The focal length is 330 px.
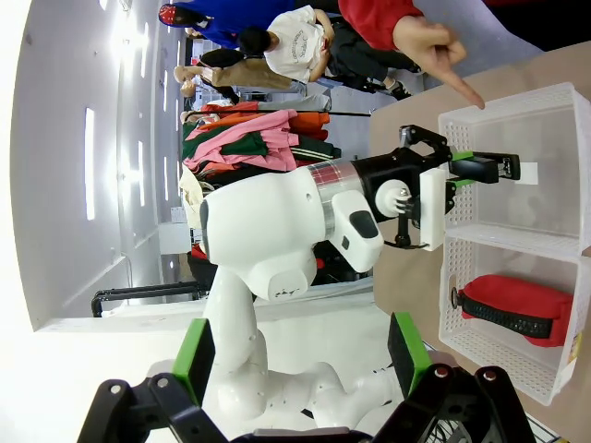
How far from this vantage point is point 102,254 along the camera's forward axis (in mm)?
3218

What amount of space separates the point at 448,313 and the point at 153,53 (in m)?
5.545

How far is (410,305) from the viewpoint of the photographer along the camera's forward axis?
0.819 meters

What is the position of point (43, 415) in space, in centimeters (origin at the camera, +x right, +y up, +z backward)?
(-126.9, -95.0, -113.3)

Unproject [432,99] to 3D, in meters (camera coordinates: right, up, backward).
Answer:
(0.297, 0.278, -0.654)

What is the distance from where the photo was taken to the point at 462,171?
0.396m

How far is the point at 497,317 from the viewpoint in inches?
16.03

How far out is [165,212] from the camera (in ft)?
17.172

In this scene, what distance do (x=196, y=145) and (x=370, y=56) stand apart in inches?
44.18

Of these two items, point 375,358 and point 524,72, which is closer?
point 524,72

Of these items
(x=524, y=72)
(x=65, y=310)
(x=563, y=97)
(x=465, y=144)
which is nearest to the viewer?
(x=563, y=97)

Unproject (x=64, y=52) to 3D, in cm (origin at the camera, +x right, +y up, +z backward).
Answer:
(-213.5, 160.6, -224.3)

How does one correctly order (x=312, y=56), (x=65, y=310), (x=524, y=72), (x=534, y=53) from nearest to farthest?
(x=524, y=72), (x=534, y=53), (x=312, y=56), (x=65, y=310)

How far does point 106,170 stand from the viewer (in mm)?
3421

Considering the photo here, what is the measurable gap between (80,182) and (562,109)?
11.419 ft

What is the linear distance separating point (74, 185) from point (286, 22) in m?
2.353

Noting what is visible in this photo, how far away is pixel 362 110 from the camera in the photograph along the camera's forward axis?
277.3 centimetres

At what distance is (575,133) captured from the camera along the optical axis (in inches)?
13.19

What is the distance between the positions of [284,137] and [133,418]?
5.879ft

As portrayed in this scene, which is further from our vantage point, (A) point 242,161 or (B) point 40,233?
(B) point 40,233

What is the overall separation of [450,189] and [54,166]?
301.0 cm

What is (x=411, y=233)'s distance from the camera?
2.630 ft
